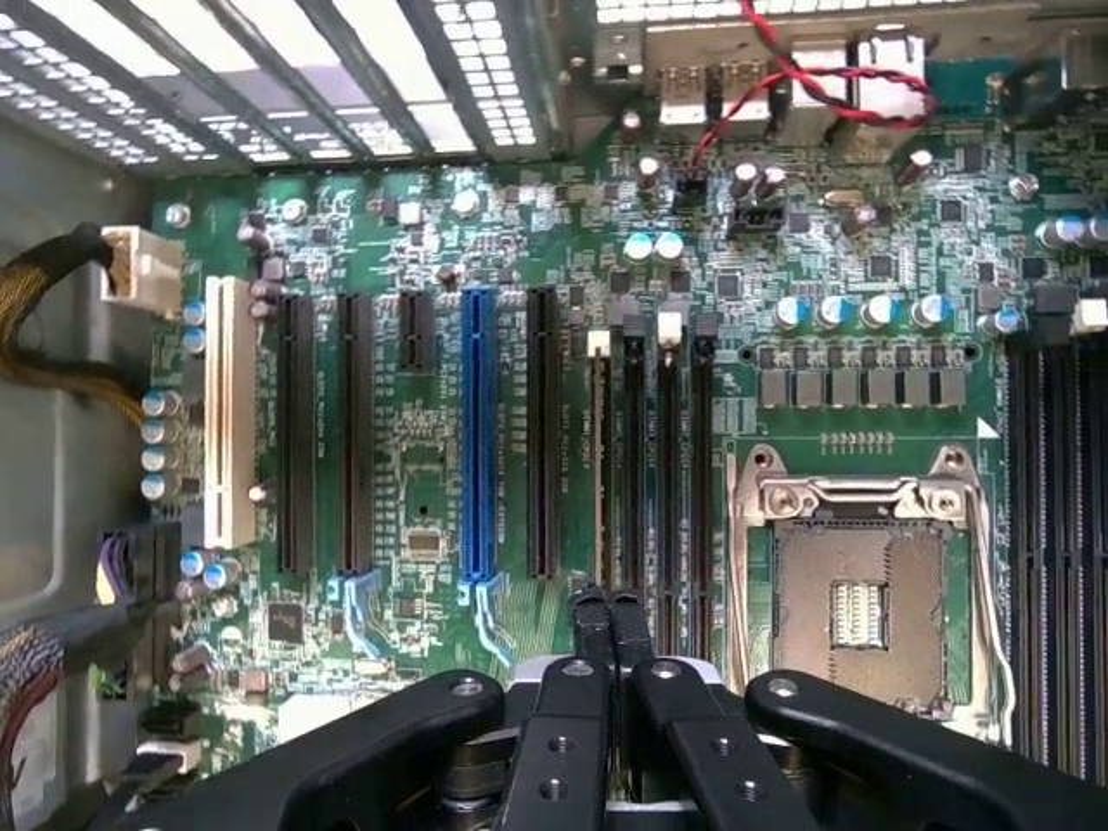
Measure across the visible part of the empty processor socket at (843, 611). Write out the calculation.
Actual size ≈ 4.7 cm
Opposite edges: (778, 611), (941, 613)
Apparent size = √((941 − 778)² + (613 − 611)²) = 163 px
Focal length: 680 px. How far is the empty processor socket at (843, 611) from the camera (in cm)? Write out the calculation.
Distance from the camera = focal length × actual size ÷ apparent size = 680 × 4.7 ÷ 163 = 19.6 cm
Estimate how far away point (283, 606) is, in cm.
22.5
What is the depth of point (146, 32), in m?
0.148
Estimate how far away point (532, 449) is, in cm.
20.7
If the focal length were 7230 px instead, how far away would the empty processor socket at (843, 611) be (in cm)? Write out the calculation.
Distance from the camera = focal length × actual size ÷ apparent size = 7230 × 4.7 ÷ 163 = 208.5 cm
